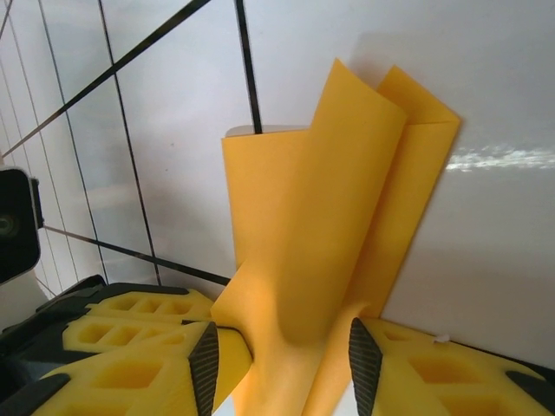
(1) In the tool frame, what's the up-or-down component of the offset to the orange-yellow paper sheet at (307, 188) from the tool axis? Measure in centimeters. Leave out the unit. Positive means down.
Solution: -3.9
(2) How much left-right adjustment before the fingers are lined up with the orange-yellow paper sheet at (307, 188)? Measure in centimeters. Leave out the unit. Use signs: + is right.
Solution: 0.6
(3) How far ahead of your fingertips is the orange-yellow paper sheet at (307, 188), counting only the way the gripper faces? Measure in centimeters. Leave out the unit.
Solution: 1.2
